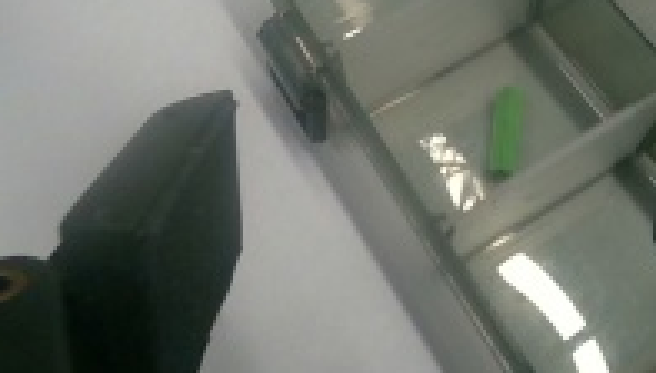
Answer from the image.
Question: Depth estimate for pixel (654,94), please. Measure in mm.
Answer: 149mm

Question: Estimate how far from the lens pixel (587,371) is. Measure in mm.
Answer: 173mm

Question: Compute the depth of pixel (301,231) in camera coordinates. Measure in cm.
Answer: 19.5cm

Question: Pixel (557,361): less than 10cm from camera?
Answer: no

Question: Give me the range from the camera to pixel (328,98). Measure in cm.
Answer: 17.5cm

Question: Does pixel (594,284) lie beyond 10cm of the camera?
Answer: yes

